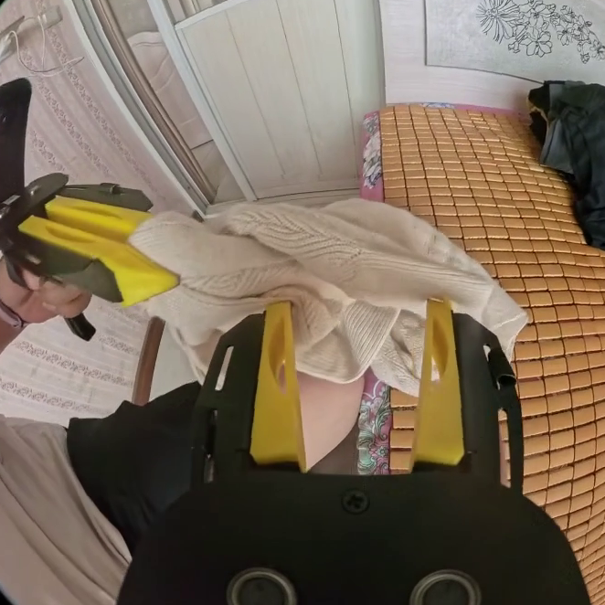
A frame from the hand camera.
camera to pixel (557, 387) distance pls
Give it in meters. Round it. 0.23 meters
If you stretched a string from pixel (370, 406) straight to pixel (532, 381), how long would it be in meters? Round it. 0.23 meters
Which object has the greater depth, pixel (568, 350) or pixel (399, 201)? pixel (399, 201)
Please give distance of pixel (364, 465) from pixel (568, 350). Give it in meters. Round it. 0.35 meters
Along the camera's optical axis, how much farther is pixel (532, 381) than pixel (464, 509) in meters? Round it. 0.21 meters
